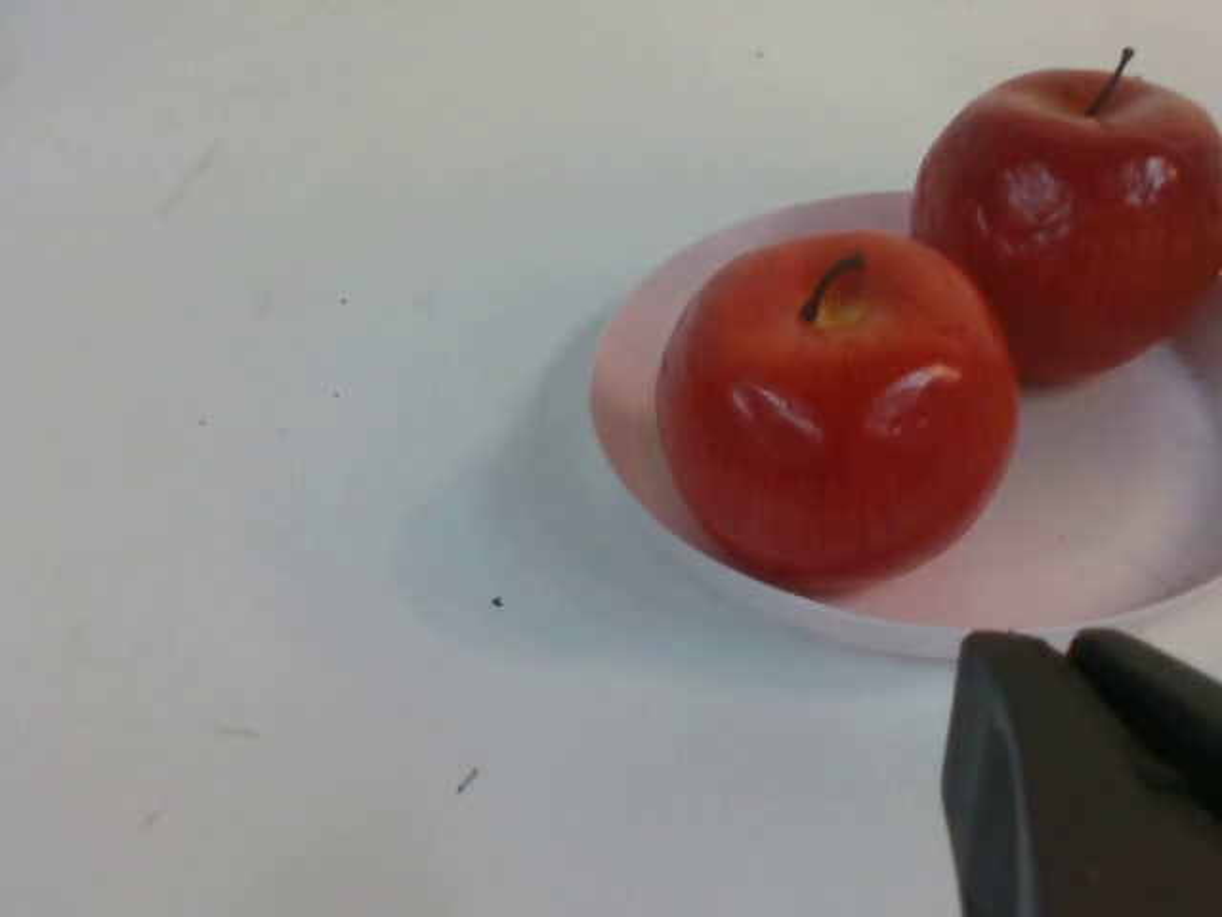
quick check: the apple at [837, 392] or the pink plate at [1096, 533] closer to cam? the apple
Estimate how far the apple at [837, 392] lies from the pink plate at [1096, 533] in the physical scene. Straight line: 10.1 cm.
Is the breadth of the apple at [837, 392] smaller than 5 cm? Nope
